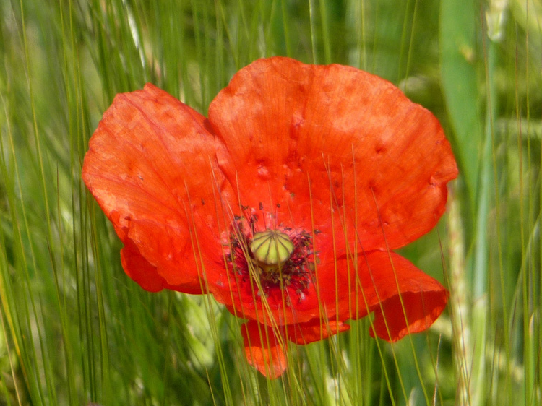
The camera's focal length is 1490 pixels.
Give an estimate of the overall length of the poppy petal at x=334, y=154. Roughly is fine. -> 0.05 meters
Depth estimate for the poppy petal at x=334, y=154, please. Roughly is fine. -> 0.29 meters
Can you measure the poppy flower center at x=270, y=259 to the poppy petal at x=334, y=154? Roughly is fine. -> 0.03 meters
is the poppy flower center at x=270, y=259 over 0.0085 meters wide
Yes or no? -> Yes
